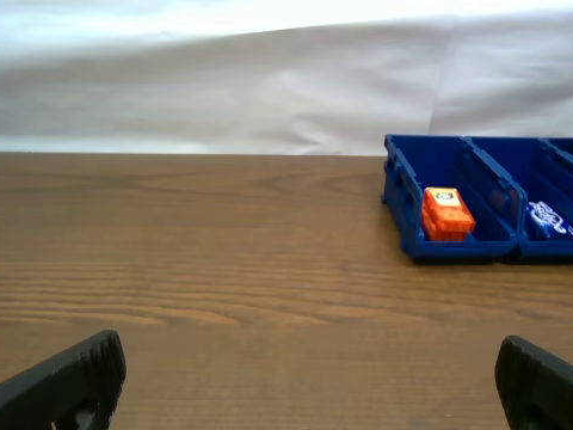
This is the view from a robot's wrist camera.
Looking at the surface at (379, 379) and the surface at (325, 37), what sits nearer the lens is the surface at (379, 379).
Straight-line distance, the surface at (344, 179) to the surface at (325, 37): 193 mm.
Between the surface at (476, 207) and the surface at (344, 179), the one lying at greater depth is the surface at (344, 179).
The segment joining the surface at (449, 203) and the surface at (234, 357) has a length of 260 mm.
The surface at (379, 379) and the surface at (87, 114) are 551 mm apart.
The picture puts the surface at (87, 114) at a depth of 590 mm.
